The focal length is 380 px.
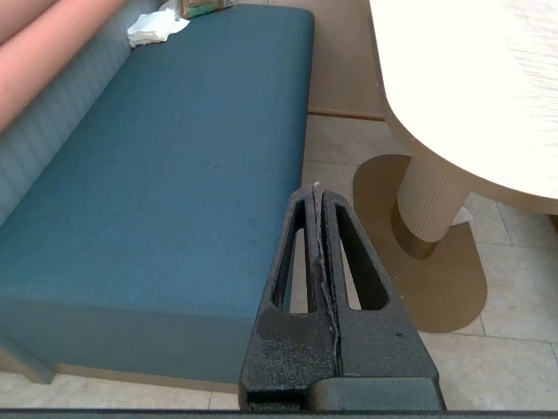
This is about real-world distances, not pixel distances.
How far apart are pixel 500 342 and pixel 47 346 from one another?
111.8 centimetres

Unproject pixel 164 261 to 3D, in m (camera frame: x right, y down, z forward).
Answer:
(-0.180, 0.082, 0.603)

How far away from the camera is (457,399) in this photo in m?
0.946

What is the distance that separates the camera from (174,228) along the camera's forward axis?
64.7 centimetres

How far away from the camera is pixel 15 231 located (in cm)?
62.9

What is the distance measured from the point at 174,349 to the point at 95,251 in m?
0.222

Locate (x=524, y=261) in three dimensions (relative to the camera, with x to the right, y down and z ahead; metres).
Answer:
(0.808, 0.169, 1.235)

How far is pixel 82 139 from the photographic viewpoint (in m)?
0.801

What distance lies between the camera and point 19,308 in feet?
1.889

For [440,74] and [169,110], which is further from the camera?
[169,110]

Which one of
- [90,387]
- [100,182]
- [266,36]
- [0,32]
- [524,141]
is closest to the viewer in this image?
[524,141]

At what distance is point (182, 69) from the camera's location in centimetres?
101.0

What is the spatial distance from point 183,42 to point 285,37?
0.304 m

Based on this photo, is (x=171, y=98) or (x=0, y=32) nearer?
(x=0, y=32)

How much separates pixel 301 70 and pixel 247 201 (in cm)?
51.9

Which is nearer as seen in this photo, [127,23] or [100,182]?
[100,182]

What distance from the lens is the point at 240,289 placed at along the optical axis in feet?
1.904

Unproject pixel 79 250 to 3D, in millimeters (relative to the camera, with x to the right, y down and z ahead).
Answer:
(-320, 66, 609)

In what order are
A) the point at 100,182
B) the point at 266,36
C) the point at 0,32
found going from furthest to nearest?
the point at 266,36, the point at 100,182, the point at 0,32

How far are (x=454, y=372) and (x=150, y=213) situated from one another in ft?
2.868

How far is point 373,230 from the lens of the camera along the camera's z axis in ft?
4.170

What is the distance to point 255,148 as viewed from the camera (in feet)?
2.606

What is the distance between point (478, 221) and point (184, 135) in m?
1.069
